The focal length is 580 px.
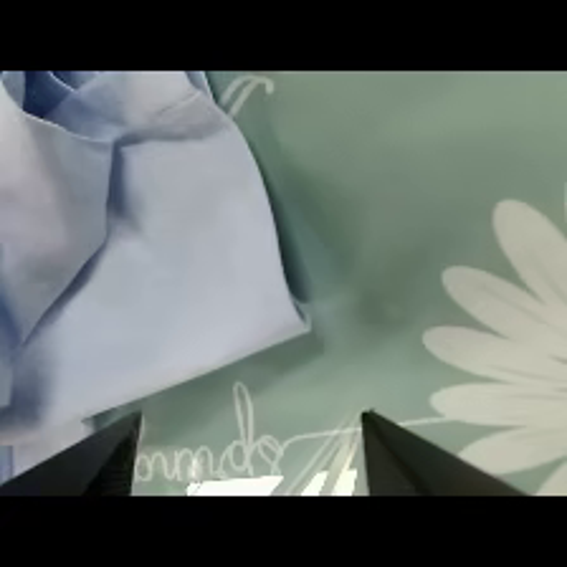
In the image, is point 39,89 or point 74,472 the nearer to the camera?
point 74,472

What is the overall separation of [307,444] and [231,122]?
12.1cm

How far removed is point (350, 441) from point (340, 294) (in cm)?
5.6

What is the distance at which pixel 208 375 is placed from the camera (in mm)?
240

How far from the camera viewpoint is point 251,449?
0.241m

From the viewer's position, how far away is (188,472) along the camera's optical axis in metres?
0.269

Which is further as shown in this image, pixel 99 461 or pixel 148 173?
pixel 148 173

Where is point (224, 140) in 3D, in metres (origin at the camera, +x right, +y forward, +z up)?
(-0.007, 0.190, 0.057)

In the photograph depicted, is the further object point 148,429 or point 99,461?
point 148,429

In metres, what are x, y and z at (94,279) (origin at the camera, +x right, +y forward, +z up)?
(-0.064, 0.246, 0.015)

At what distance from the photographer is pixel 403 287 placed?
181 mm

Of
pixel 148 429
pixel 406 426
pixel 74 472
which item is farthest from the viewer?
pixel 148 429

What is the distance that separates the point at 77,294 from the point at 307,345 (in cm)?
10.8

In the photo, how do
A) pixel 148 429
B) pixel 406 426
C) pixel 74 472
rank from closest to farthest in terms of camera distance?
1. pixel 74 472
2. pixel 406 426
3. pixel 148 429

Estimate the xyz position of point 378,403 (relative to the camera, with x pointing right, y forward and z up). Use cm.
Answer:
(4.6, 20.1, -3.1)

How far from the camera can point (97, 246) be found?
23.7 cm

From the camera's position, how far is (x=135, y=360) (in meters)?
0.249

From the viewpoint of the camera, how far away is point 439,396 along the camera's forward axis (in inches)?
7.38

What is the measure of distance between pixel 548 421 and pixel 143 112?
16.2 centimetres

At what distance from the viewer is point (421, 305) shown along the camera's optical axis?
0.180 metres

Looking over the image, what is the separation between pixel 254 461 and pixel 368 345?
0.079 m

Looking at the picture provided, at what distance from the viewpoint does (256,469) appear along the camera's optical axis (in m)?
0.243
